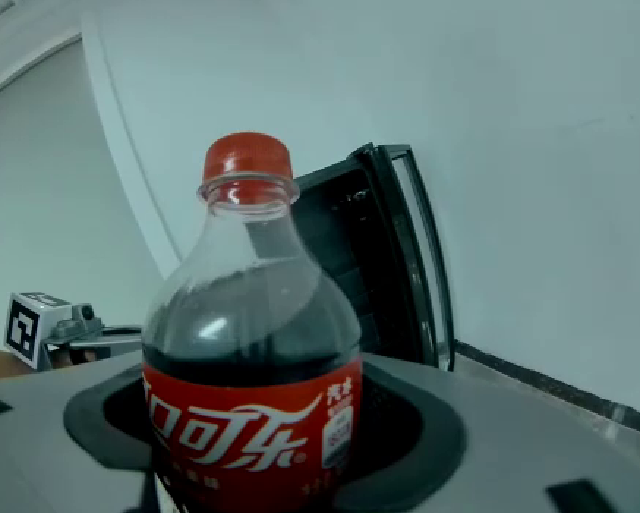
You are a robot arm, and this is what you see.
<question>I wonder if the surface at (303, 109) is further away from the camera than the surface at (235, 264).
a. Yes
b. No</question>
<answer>a.</answer>
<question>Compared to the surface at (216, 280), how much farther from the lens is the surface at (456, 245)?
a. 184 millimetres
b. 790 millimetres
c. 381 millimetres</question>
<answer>b.</answer>
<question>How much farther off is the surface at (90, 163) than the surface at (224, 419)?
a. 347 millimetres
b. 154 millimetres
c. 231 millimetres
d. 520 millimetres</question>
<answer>d.</answer>
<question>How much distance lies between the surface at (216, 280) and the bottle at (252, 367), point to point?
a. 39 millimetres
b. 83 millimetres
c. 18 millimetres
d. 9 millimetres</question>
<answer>a.</answer>
